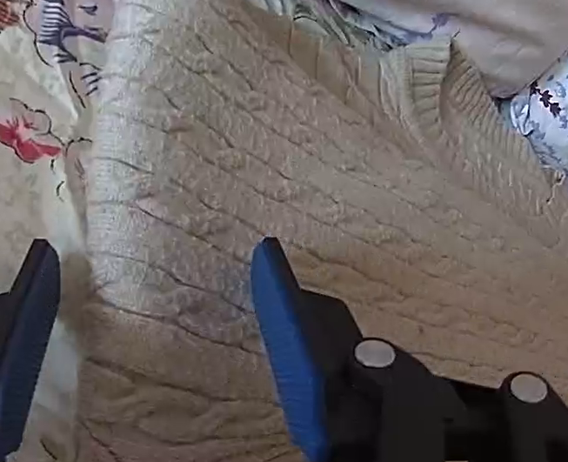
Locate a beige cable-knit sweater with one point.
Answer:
(336,165)

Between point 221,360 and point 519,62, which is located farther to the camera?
point 519,62

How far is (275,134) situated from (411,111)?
4.32 inches

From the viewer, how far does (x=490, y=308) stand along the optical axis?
0.23 m

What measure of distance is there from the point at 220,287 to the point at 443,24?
184mm

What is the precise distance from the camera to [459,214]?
0.24m

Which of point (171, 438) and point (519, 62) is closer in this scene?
point (171, 438)

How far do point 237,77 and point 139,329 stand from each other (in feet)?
0.25

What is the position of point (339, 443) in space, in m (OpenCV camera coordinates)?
(0.009, 0.031, 0.073)

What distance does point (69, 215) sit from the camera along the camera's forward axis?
124 mm

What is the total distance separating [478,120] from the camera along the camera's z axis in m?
0.30

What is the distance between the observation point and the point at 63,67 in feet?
0.44

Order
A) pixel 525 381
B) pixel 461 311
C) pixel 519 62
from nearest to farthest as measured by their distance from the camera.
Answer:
pixel 525 381, pixel 461 311, pixel 519 62

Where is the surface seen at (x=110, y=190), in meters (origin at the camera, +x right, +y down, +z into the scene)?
(-0.040, -0.009, 0.119)

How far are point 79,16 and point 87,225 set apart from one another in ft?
0.22

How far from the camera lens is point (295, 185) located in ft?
0.52

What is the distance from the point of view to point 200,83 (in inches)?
5.40

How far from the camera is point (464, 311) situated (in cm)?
20.9
